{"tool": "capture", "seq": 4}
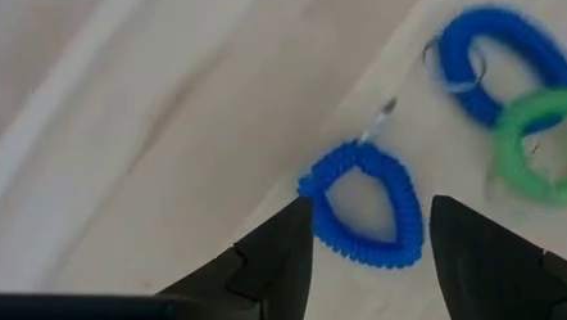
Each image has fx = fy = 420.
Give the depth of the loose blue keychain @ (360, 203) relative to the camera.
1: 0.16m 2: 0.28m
1
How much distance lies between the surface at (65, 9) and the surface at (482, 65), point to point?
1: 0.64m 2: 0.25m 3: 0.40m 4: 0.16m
4
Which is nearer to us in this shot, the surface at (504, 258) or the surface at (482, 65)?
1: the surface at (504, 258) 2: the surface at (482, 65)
1
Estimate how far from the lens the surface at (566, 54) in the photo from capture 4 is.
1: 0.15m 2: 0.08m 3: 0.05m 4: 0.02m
1
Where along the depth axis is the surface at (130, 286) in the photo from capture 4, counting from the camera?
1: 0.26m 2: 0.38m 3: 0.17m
3
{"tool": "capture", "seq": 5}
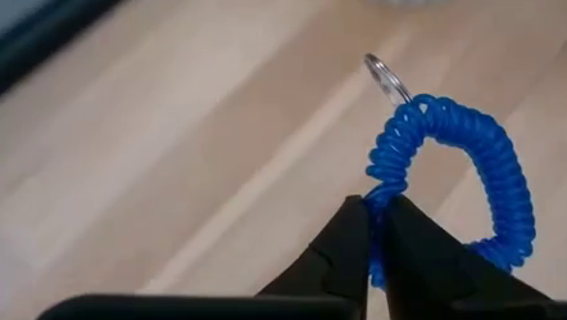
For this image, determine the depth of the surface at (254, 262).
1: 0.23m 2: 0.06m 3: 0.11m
1
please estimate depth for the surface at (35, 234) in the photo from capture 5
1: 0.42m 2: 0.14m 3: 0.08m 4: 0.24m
4
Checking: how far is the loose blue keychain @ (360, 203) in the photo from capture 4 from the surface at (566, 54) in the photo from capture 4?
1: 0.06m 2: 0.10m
2
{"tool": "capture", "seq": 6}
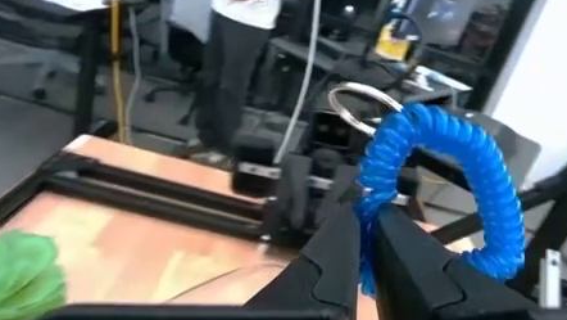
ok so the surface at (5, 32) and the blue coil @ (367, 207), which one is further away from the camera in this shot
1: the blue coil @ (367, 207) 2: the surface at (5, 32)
2
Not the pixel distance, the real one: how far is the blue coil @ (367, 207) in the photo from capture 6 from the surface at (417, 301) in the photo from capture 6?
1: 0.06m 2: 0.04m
2
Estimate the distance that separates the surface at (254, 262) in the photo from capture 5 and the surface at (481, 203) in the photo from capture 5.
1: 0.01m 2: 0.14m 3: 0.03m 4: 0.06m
2
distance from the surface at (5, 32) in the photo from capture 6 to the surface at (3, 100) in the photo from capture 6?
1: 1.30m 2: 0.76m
2
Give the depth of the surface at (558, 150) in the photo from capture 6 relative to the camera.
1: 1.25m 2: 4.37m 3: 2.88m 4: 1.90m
3
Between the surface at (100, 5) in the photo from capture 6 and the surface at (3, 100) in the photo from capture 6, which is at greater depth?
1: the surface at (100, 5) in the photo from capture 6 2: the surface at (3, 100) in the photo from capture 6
2
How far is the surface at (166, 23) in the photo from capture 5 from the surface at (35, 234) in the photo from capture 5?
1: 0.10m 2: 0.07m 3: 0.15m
3
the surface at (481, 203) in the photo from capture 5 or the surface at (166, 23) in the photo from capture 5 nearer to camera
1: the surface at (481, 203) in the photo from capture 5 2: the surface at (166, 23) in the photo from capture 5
1
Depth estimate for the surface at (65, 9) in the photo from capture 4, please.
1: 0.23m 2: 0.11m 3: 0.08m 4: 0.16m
4
